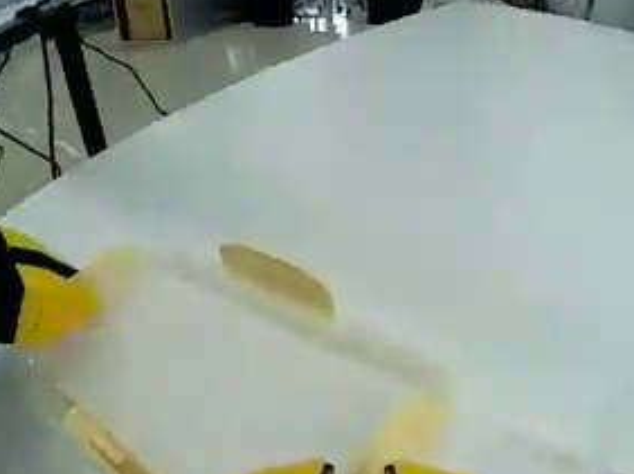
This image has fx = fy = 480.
Depth reading at the surface at (28, 344)?
A) 24.9 centimeters B) 63.5 centimeters C) 39.8 centimeters D) 15.6 centimeters
-> D
How far away from the viewer does the surface at (513, 39) sit?
A) 31.9 centimeters B) 64.4 centimeters
-> B
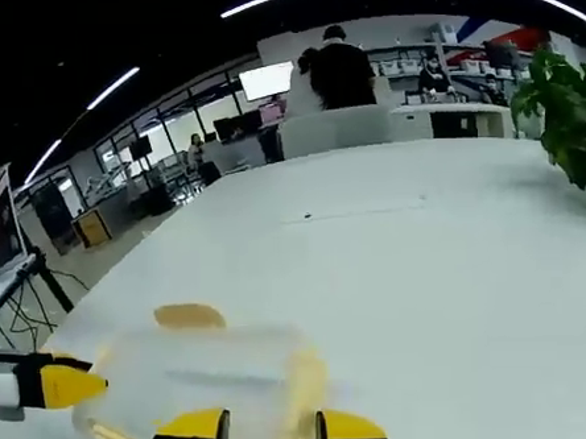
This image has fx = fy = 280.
Depth reading at the surface at (46, 274)?
A) 56.7 centimeters B) 30.1 centimeters
-> A
How far away from the viewer does the surface at (264, 92) sit?
A) 524.7 centimeters B) 270.3 centimeters C) 71.7 centimeters D) 139.2 centimeters
-> B
